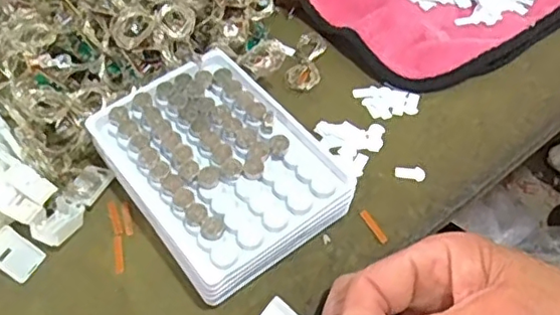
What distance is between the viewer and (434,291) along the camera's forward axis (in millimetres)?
253

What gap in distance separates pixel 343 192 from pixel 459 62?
0.141 meters

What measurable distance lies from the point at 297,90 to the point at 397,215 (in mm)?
111

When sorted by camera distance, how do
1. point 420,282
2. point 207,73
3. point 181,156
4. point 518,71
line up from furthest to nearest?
point 518,71 > point 207,73 > point 181,156 > point 420,282

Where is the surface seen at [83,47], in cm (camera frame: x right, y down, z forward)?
(-12.1, -6.8, 36.8)

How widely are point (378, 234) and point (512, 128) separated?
116mm

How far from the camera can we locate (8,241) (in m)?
0.319

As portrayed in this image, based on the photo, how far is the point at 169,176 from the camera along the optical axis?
1.030 feet

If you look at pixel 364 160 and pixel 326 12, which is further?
pixel 326 12

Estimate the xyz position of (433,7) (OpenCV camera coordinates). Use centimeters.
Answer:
(11.1, -10.8, 42.9)

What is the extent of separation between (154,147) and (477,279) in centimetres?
18.1

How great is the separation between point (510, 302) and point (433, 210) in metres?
0.121

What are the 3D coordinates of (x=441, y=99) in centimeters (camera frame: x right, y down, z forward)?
(10.5, -3.8, 38.5)

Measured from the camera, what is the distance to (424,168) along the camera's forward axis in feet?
1.164

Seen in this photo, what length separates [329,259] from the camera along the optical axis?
322 mm

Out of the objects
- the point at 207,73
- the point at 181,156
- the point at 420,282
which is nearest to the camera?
the point at 420,282

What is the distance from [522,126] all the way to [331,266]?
156 mm

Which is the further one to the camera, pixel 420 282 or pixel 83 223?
pixel 83 223

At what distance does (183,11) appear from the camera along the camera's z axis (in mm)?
371

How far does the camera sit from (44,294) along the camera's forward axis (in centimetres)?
31.4

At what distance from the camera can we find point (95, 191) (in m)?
0.345

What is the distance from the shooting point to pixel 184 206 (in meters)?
0.302
